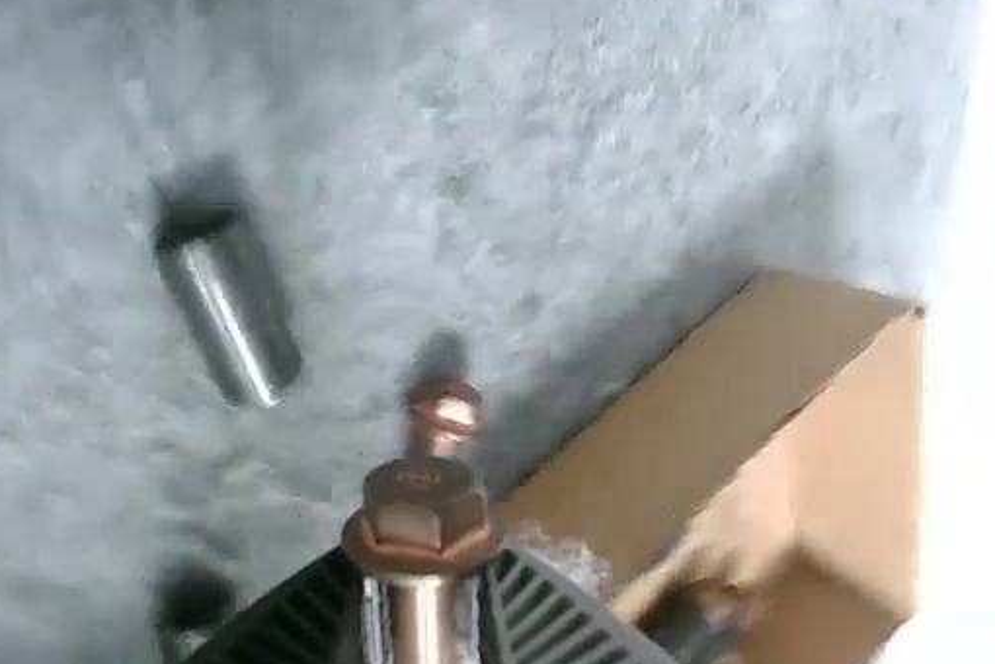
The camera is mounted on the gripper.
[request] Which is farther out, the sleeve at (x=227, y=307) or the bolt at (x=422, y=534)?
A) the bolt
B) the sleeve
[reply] B
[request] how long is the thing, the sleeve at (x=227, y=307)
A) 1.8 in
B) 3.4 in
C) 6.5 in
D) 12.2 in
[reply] A
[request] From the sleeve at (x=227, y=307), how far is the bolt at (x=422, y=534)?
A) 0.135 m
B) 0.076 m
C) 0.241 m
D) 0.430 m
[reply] B
